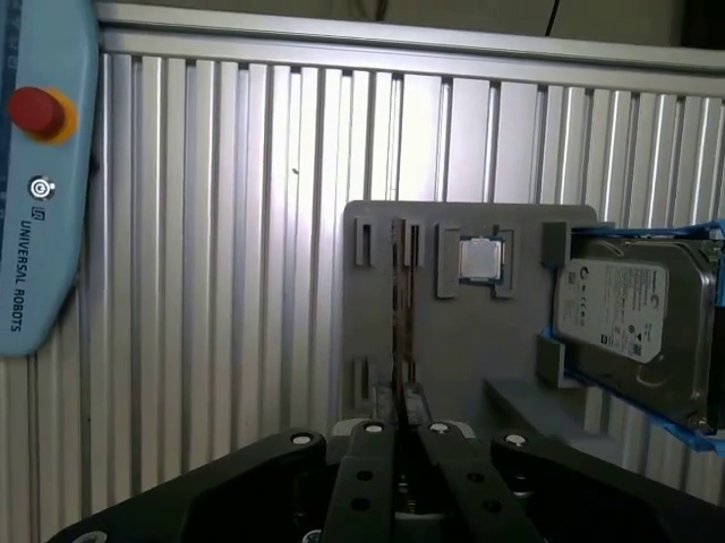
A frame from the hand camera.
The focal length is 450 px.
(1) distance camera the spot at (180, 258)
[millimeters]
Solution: 348 millimeters
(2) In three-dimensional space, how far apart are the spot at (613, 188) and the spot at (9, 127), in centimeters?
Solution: 45.0 centimeters
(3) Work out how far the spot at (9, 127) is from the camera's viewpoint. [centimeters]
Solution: 30.2 centimeters
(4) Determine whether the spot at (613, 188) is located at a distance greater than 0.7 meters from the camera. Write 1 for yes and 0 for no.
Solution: 0
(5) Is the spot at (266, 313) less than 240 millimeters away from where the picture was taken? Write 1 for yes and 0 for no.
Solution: 0
